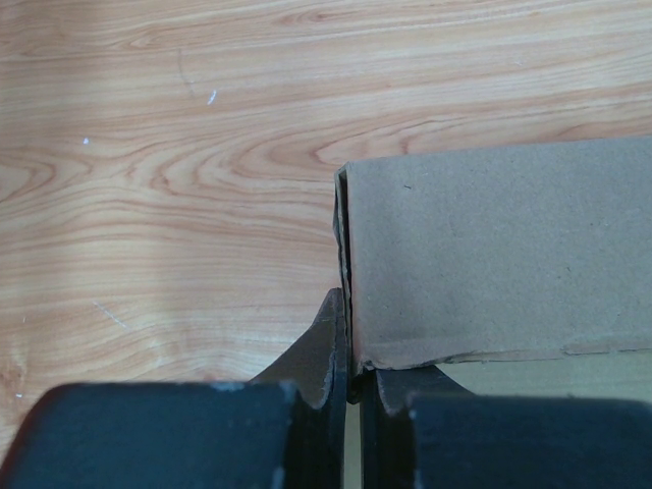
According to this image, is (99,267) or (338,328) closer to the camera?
(338,328)

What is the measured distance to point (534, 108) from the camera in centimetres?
18.9

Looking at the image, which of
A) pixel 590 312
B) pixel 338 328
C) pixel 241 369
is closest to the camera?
pixel 590 312

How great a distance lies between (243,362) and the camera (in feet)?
0.631

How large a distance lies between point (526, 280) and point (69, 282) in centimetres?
19.9

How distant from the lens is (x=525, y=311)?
3.40 inches

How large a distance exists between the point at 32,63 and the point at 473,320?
248mm

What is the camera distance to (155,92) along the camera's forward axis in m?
0.217

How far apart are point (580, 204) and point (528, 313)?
2.7 centimetres

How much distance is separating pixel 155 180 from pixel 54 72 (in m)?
0.079

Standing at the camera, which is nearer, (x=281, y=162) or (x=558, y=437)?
(x=558, y=437)

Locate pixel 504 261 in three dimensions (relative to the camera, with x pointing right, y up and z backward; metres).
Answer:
(0.038, -0.004, -0.090)

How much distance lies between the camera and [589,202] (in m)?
0.091

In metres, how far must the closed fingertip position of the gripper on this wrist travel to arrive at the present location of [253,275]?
0.064

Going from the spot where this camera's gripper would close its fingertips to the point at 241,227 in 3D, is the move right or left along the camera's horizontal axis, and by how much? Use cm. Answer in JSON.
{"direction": "left", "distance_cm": 4.7}

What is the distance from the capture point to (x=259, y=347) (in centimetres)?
19.2

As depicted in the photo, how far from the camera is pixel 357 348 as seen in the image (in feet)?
0.302

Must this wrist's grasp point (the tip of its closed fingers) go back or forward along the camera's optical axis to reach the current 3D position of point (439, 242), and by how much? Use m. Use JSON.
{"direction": "back", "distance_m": 0.056}

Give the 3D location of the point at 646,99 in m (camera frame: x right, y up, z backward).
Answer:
(0.141, 0.064, -0.182)

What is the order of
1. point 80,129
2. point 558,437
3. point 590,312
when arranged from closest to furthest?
point 558,437, point 590,312, point 80,129

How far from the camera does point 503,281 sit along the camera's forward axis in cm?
8.9

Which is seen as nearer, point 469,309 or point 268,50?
point 469,309

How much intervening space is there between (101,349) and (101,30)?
0.155m

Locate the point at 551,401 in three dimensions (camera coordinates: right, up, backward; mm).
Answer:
(17, -12, -31)

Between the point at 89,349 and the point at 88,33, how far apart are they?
154 mm

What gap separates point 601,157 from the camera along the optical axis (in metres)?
0.094

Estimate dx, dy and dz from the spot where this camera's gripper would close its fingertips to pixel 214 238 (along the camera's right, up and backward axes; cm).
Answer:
(-6.0, 2.1, -5.3)
